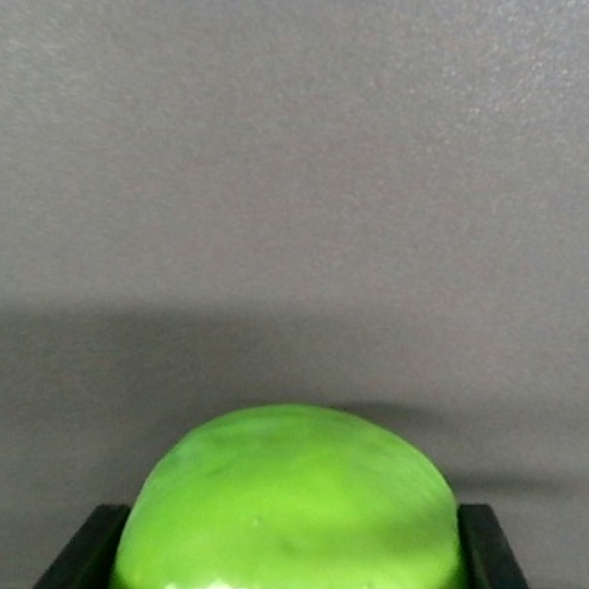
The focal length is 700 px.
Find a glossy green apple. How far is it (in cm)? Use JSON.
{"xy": [290, 579], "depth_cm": 11.7}
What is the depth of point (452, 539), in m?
0.136
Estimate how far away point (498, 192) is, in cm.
17.4
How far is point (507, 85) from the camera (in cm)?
17.1
